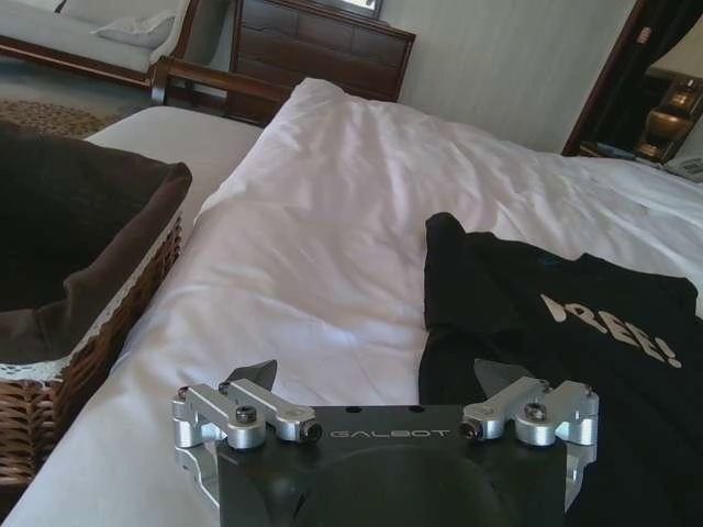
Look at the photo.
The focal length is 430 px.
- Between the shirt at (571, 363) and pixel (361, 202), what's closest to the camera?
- The shirt at (571, 363)
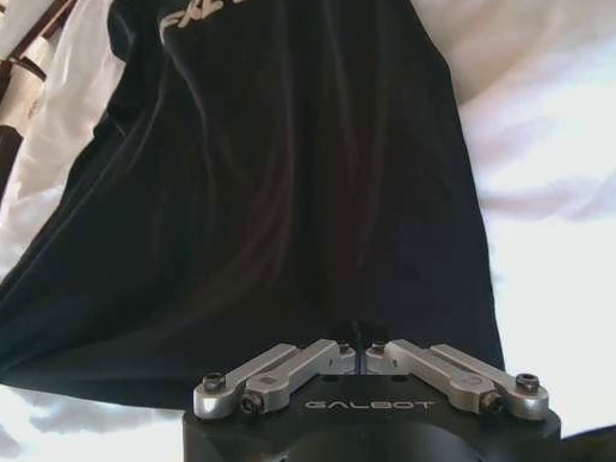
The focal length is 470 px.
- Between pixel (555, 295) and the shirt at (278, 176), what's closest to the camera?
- Pixel (555, 295)
